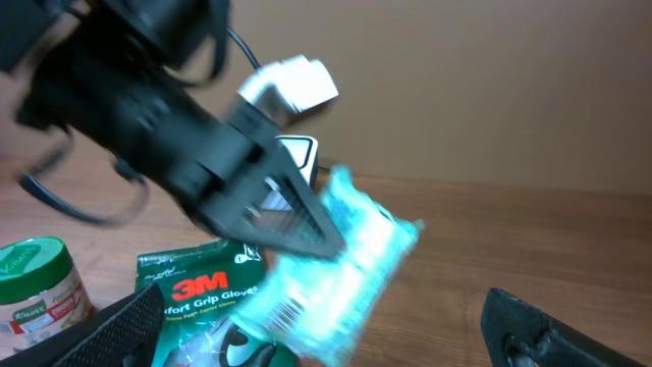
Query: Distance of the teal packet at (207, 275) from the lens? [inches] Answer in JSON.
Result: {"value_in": 14.2}
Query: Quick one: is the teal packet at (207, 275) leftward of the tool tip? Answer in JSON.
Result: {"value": true}
